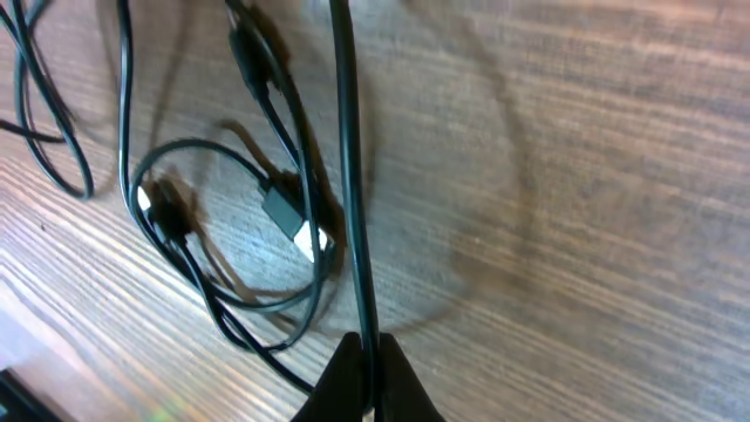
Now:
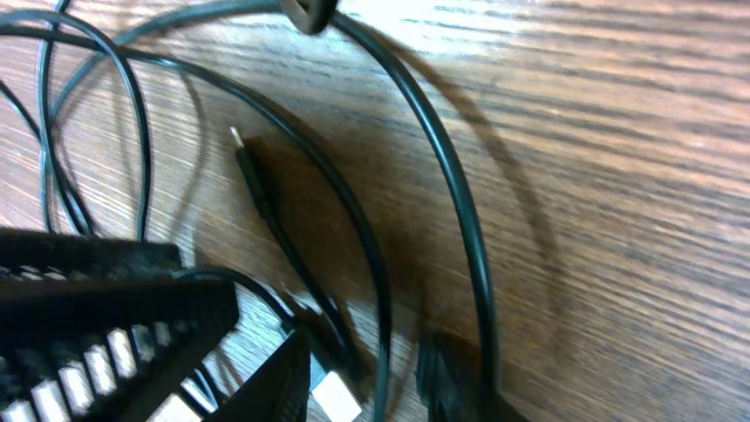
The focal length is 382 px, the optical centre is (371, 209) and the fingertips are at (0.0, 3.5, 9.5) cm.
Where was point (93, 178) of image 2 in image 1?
[74, 81]
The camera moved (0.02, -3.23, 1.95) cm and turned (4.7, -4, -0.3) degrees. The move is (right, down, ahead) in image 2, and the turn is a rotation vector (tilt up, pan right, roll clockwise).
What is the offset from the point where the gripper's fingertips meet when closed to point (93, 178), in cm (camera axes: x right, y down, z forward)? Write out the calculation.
In image 1: (74, 81)
Lens distortion: small
Corrected for the turn = (74, 81) rotated by (-4.7, 4, 0.3) degrees = (121, 119)
Parallax in y = 119 - 178 = -59 px
Pixels from centre = 119 - 209 = -90 px
Depth = (focal length · move down - pixels from centre · move ahead) / parallax = (382 · (-3.23) - (-90) · 1.95) / (-59) = (-1233.86 - (-175.5)) / (-59) = -1058.36 / (-59) = 17.9 cm
Right of the camera ≈ -13.3 cm
Down from the camera ≈ -1.5 cm
Offset = (right, down, depth) - fingertips = (-13.3, -1.5, 17.9) - (0.0, 3.5, 9.5) = (-13.3, -5.0, 8.4) cm
Between the fingers? no
